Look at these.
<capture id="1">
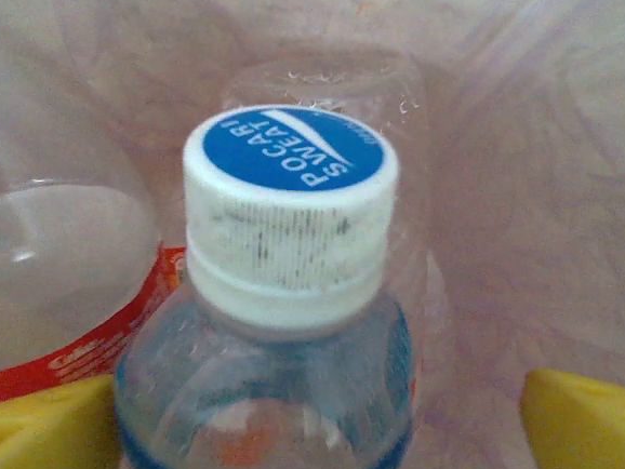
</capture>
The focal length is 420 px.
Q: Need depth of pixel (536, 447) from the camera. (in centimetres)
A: 8.6 centimeters.
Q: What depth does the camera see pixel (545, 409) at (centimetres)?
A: 8.3 centimeters.
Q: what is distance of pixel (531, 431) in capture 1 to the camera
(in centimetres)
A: 8.8 centimeters.
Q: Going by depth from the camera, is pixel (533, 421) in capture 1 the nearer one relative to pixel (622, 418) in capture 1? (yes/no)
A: No.
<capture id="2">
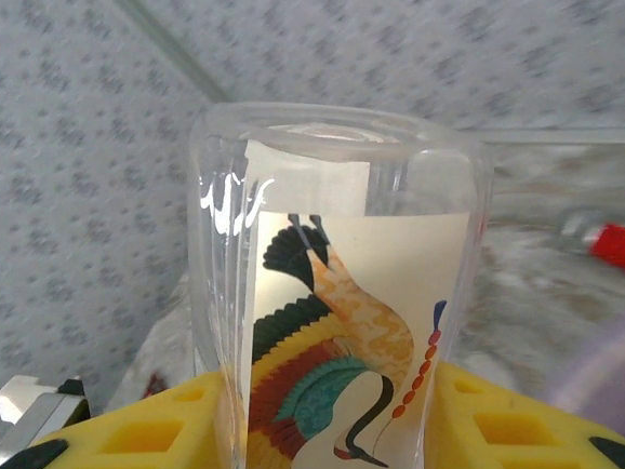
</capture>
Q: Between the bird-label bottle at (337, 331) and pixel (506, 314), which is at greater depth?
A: Pixel (506, 314).
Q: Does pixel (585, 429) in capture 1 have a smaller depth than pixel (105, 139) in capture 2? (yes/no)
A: Yes.
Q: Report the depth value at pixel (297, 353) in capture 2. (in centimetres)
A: 8.1 centimeters.
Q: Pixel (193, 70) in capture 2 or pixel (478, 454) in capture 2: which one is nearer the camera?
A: Pixel (478, 454) in capture 2.
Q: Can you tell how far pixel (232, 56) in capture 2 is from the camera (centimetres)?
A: 75.4 centimeters.
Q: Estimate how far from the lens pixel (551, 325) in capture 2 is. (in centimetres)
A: 43.3 centimeters.
